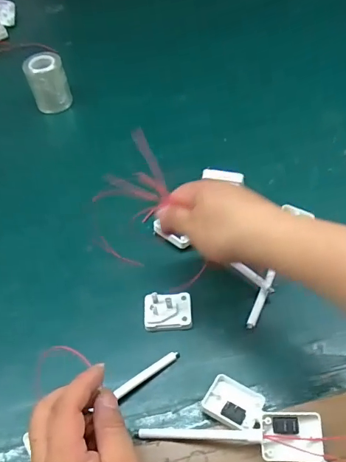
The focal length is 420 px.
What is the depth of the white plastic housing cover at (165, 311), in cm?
43.2
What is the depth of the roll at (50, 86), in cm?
62.2
